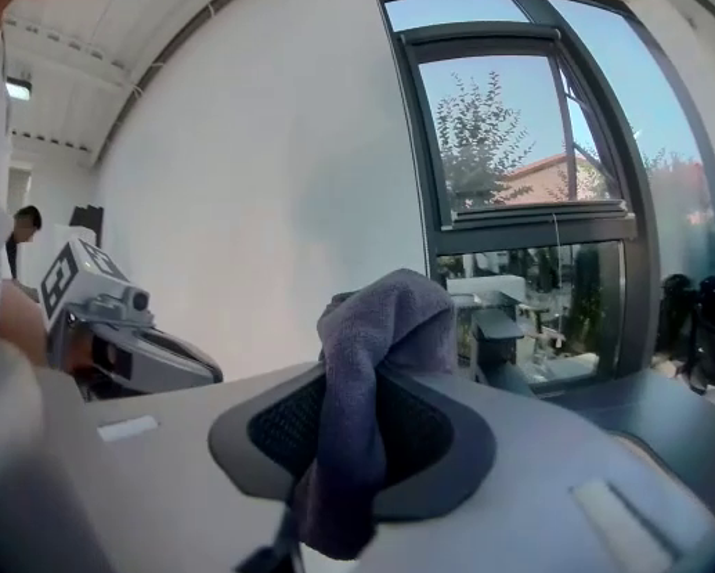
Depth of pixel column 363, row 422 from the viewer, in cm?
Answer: 9.0 cm.
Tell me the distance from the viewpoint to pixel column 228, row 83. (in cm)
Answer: 47.8 cm.
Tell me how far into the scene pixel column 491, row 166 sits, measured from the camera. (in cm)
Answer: 56.6 cm.
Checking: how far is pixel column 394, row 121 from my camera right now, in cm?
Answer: 32.2 cm.
